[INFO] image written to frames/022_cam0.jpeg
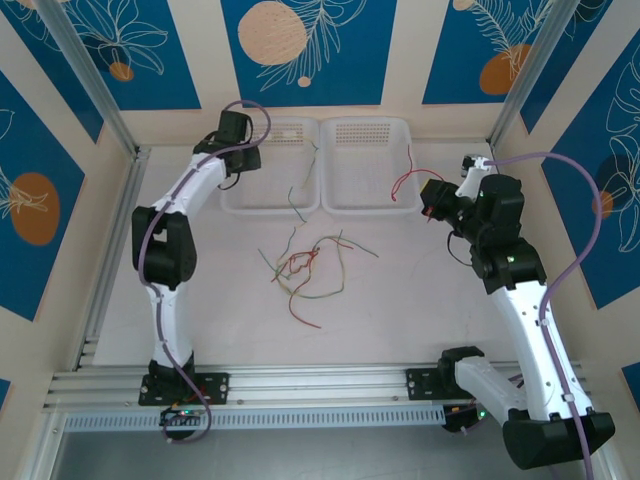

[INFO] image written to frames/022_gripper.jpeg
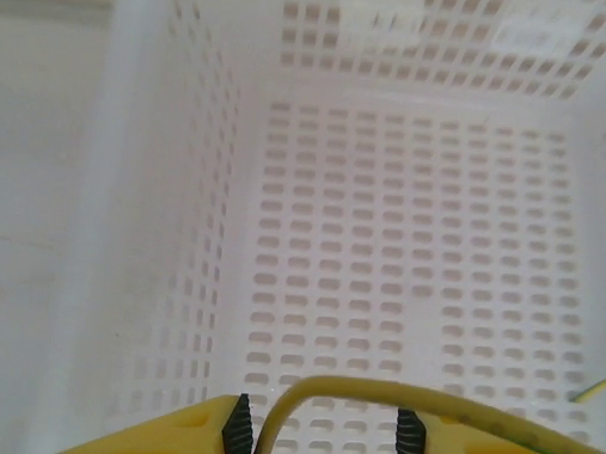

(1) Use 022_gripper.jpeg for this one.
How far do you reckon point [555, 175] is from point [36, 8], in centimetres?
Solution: 30.4
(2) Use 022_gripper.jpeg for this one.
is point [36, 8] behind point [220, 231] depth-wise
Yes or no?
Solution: yes
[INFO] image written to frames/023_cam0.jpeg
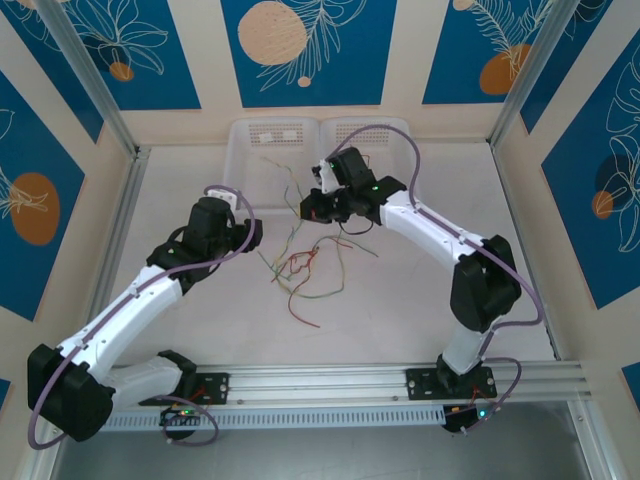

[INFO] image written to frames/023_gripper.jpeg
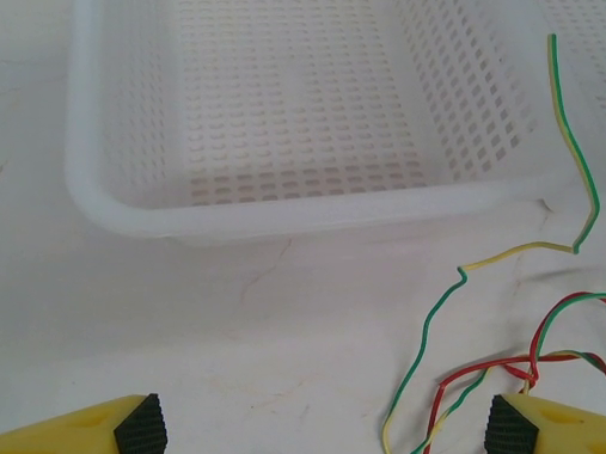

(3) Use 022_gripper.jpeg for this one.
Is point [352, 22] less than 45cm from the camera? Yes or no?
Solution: yes
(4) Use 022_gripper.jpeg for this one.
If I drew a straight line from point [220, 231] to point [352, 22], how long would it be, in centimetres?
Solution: 11.8
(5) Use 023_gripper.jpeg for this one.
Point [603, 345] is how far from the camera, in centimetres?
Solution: 30.7
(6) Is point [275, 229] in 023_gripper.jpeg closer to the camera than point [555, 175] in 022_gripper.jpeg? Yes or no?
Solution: yes
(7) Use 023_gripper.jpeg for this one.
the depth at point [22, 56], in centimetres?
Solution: 37.4
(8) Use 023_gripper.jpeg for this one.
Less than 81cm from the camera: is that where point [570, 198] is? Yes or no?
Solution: yes
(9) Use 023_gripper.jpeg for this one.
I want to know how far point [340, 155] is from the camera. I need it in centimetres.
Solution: 35.2
